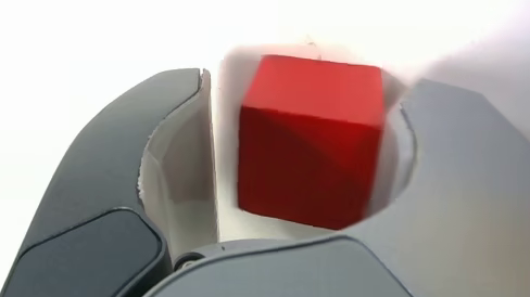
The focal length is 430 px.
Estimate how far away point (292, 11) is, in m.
0.141
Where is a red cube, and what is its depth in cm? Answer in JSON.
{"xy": [311, 113], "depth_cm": 11.6}
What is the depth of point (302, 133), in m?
0.118
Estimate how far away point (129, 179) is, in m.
0.080
